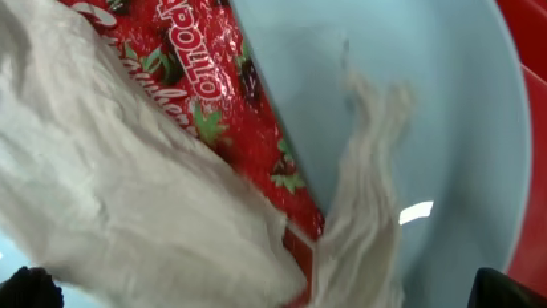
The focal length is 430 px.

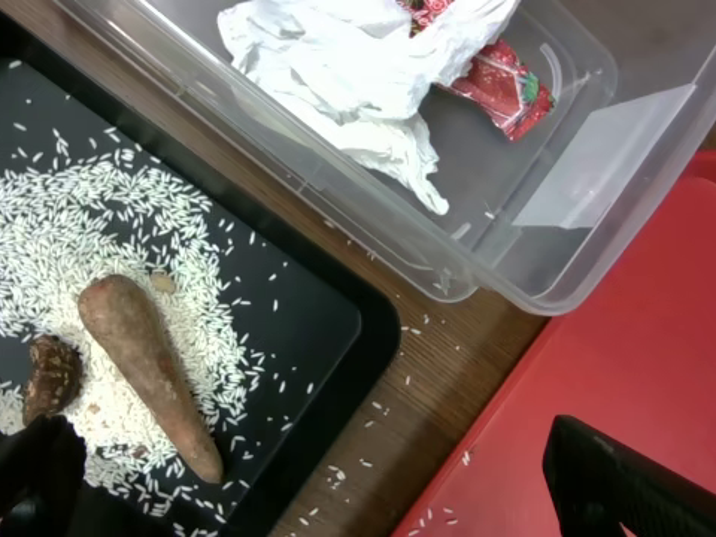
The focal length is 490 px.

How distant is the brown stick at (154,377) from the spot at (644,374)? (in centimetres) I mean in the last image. 30.4 centimeters
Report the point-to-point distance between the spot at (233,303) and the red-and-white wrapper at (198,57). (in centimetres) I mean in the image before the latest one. 7.1 centimeters
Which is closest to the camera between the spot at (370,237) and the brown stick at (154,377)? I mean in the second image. the brown stick at (154,377)
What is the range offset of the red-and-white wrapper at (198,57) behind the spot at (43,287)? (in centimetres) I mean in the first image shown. 3.4 centimeters
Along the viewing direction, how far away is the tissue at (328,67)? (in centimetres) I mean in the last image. 25.3 centimeters
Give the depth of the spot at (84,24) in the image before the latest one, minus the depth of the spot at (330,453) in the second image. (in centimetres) -17.2 centimeters
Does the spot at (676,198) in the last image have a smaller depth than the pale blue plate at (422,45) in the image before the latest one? no
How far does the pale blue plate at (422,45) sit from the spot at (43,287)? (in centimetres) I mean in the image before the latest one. 11.9 centimeters
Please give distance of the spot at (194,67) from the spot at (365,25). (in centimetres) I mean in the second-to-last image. 5.3 centimeters
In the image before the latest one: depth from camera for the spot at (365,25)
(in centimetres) 13.0 centimeters
